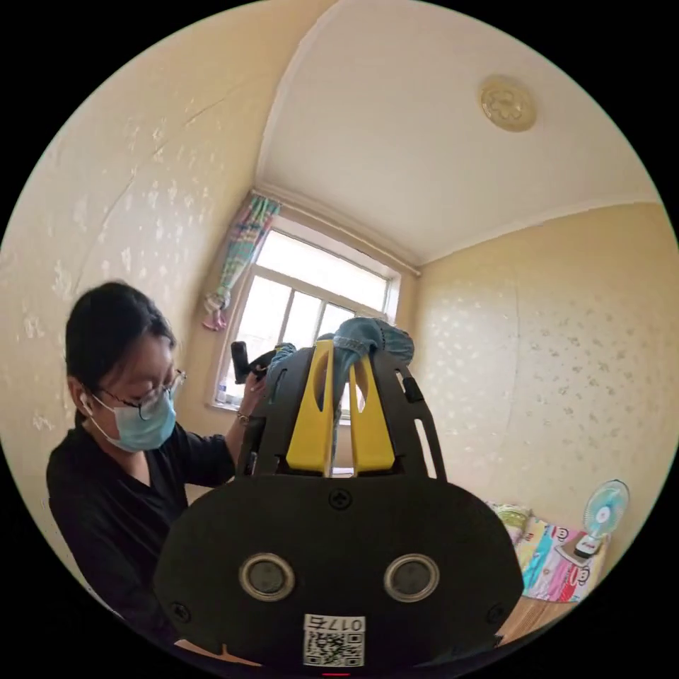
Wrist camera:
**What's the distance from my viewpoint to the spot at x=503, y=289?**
157.2 cm

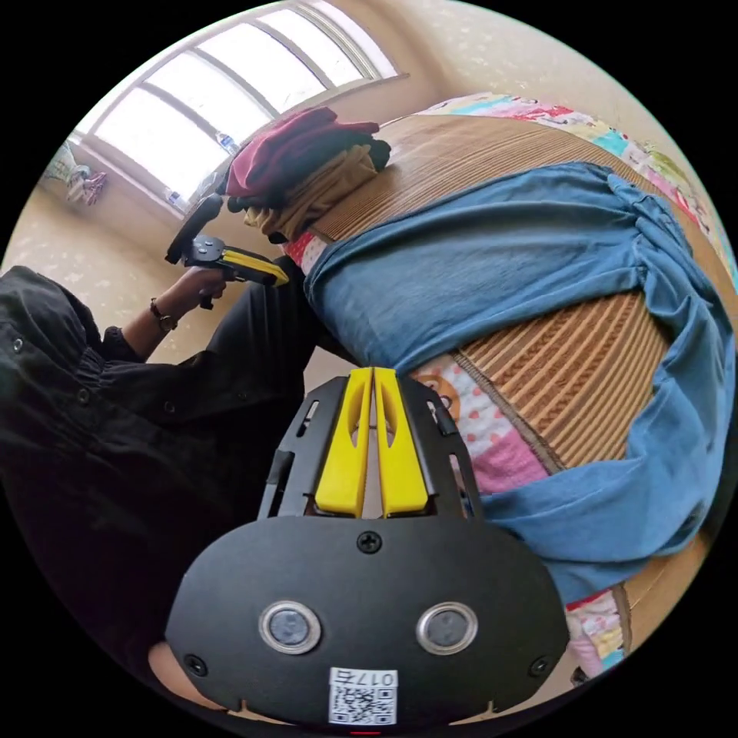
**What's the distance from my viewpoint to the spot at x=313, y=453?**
7.2 cm

